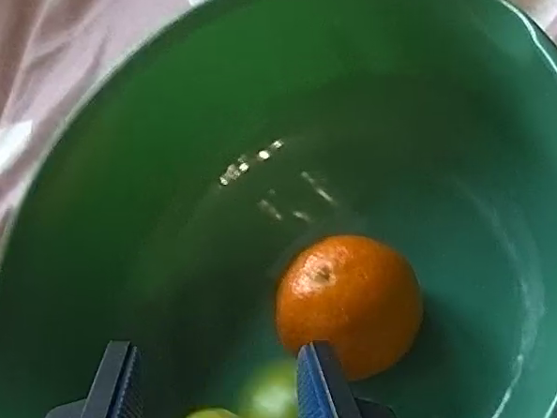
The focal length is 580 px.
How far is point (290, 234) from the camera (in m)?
0.233
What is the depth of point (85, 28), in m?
0.428
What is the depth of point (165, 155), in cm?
24.5
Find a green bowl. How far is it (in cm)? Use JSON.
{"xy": [387, 100], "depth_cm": 21.5}
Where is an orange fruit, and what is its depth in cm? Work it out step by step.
Position in the image: (351, 291)
Opposite edges: (283, 275), (416, 333)
Span in pixels = √((416 − 283)² + (333 − 275)²) = 145 px
Real span ≈ 4.6 cm
Distance from the camera = focal length × real span ÷ span in pixels = 580 × 4.6 ÷ 145 = 18.4 cm
